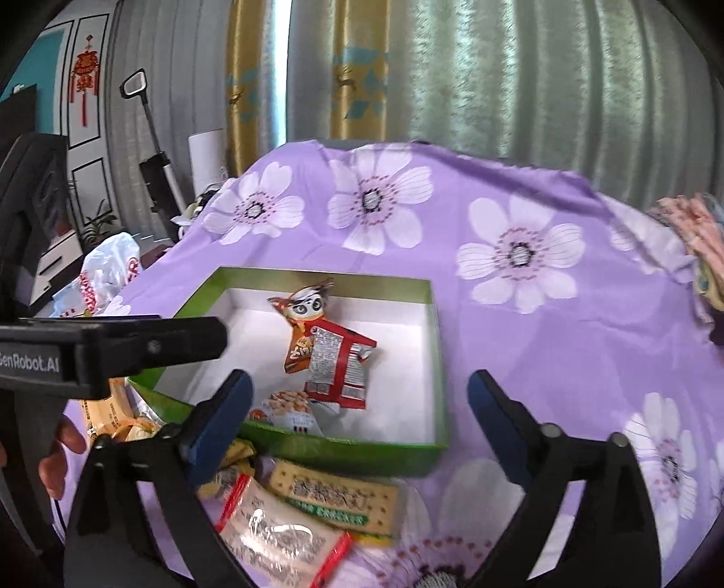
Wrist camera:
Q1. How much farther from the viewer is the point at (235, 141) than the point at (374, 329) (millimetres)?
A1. 647mm.

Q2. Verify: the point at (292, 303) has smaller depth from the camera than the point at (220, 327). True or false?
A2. False.

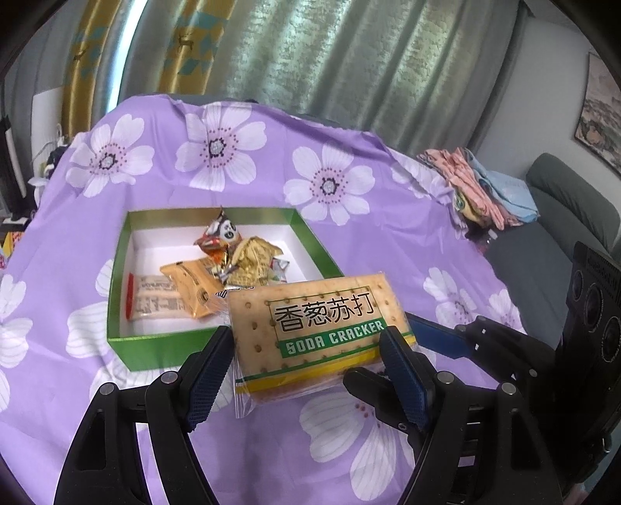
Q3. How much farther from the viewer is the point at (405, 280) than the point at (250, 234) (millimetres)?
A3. 68mm.

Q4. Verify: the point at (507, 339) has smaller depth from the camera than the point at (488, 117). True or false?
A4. True.

